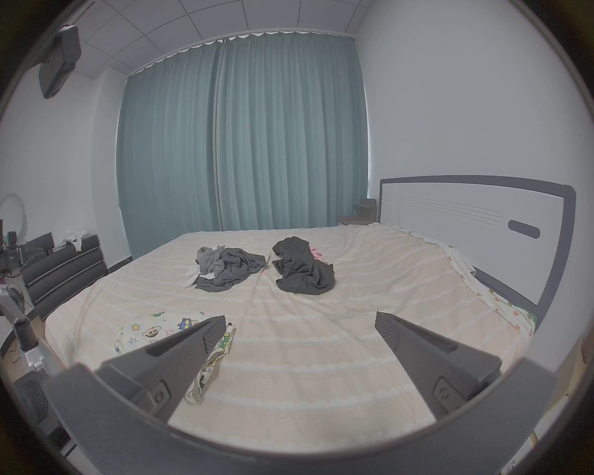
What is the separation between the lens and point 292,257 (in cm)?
63.8

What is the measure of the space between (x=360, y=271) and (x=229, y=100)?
204.4 centimetres

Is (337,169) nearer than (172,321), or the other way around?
(172,321)

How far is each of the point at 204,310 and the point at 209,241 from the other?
855 millimetres

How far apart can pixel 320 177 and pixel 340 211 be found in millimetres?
462

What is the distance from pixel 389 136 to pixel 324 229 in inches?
41.29

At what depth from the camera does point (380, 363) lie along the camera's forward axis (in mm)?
259

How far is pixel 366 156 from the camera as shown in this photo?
1.62 meters

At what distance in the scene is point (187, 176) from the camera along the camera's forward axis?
5.071ft

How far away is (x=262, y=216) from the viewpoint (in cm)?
173.6

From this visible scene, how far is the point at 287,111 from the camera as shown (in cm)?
143.8

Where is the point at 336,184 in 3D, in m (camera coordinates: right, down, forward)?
(0.453, -0.606, 1.721)

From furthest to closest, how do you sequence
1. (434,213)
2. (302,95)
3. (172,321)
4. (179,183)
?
(179,183) > (302,95) > (434,213) > (172,321)

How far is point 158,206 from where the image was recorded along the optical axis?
160.7cm

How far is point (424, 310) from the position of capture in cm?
37.6

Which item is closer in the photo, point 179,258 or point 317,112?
point 179,258

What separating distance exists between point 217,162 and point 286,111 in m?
0.93

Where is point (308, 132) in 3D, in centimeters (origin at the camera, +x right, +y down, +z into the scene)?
(12.6, -111.7, 151.2)

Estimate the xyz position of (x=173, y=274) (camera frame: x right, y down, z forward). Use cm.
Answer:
(-60.5, 18.0, 65.5)

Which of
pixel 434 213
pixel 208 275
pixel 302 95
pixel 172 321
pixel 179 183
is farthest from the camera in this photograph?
pixel 179 183

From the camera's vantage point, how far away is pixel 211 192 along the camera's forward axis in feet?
5.31

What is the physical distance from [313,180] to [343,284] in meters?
1.35

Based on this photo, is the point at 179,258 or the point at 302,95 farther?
the point at 302,95
